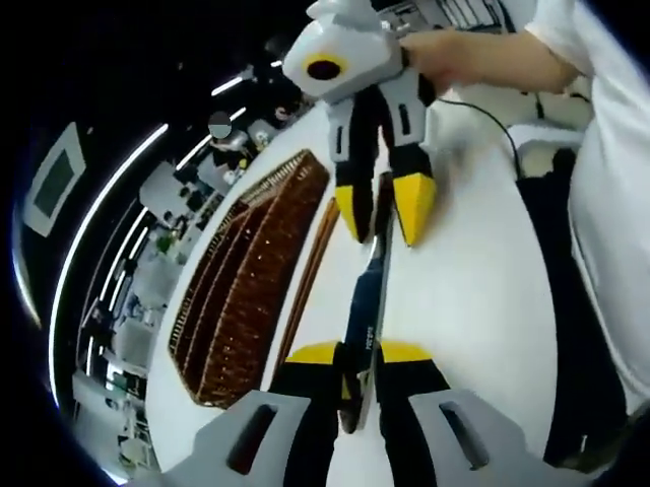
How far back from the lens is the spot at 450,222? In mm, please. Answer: About 144 millimetres from the camera.
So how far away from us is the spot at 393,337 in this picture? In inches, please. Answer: Estimated at 5 inches.
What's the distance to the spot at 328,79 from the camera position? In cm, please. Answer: Its depth is about 12 centimetres.
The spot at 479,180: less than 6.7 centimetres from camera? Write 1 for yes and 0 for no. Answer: 0
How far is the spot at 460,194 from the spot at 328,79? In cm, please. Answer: I'd say 13 centimetres.
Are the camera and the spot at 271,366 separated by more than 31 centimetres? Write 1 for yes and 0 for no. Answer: 0
